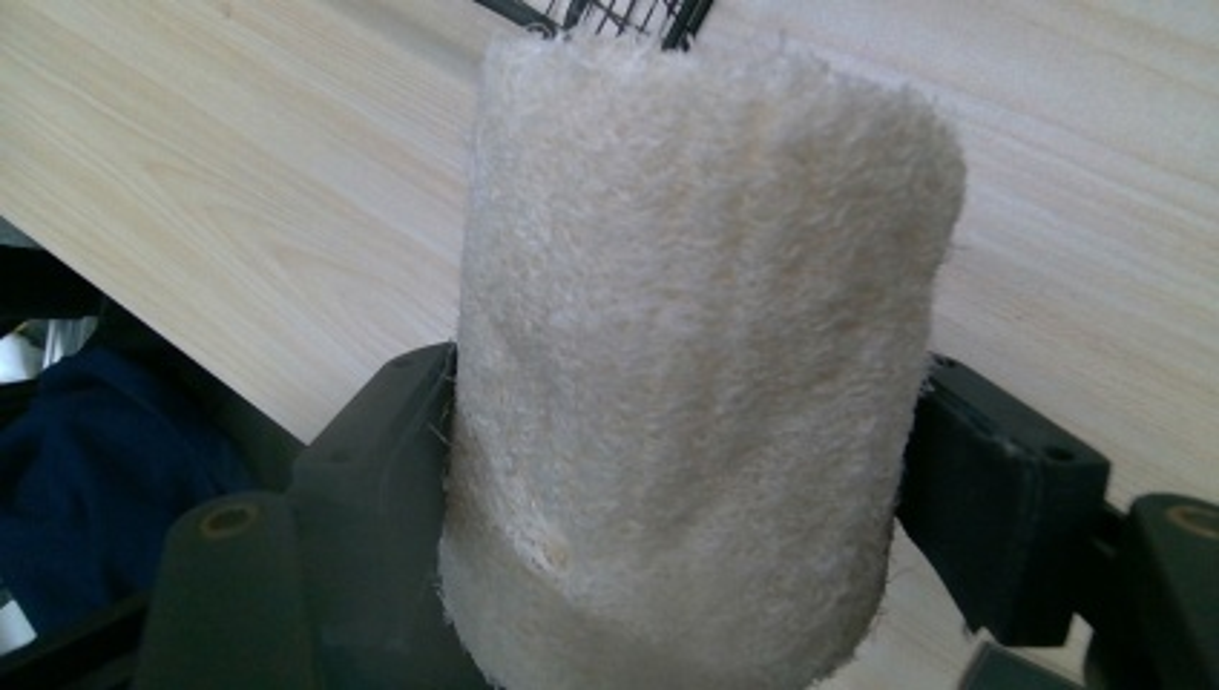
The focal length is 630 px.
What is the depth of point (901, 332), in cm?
6.7
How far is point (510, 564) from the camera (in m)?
0.075
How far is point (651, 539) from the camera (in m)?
0.068
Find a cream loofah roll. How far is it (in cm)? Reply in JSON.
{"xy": [717, 199], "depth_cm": 5.7}
